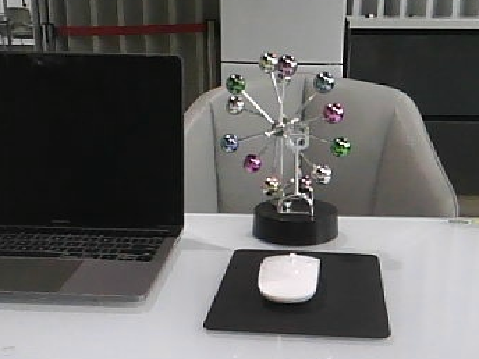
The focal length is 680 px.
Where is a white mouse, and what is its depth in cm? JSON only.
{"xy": [288, 278], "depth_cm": 64.3}
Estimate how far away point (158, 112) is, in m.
0.810
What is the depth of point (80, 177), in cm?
83.3
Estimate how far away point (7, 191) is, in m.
0.844
